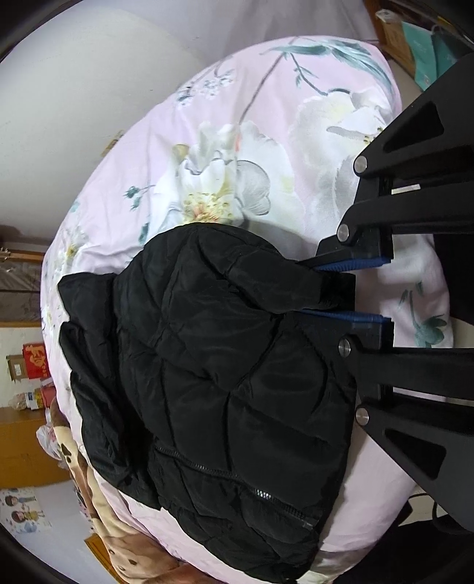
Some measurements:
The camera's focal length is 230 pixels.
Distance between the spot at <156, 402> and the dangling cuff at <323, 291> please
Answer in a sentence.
Measured point to point, the spot at <156, 402> and the dangling cuff at <323, 291> are 21.6cm apart.

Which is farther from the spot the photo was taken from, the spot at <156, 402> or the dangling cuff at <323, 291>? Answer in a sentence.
Between the spot at <156, 402> and the dangling cuff at <323, 291>, the greater distance from the camera belongs to the spot at <156, 402>.

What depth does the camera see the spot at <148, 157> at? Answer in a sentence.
From the lens, the spot at <148, 157> is about 24.1cm away.

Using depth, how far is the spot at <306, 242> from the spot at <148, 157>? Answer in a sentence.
Going straight from the spot at <306, 242> to the spot at <148, 157> covers 24.6cm.

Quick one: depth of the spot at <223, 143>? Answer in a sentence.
The distance from the camera to the spot at <223, 143> is 17.6cm.

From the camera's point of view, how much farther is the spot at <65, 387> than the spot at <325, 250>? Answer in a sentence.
From the viewpoint, the spot at <65, 387> is farther than the spot at <325, 250> by approximately 52.8cm.

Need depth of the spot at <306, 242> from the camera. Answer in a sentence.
The distance from the camera to the spot at <306, 242> comes out to 14.2cm.

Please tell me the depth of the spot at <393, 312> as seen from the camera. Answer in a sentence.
The spot at <393, 312> appears at a camera distance of 13.1cm.

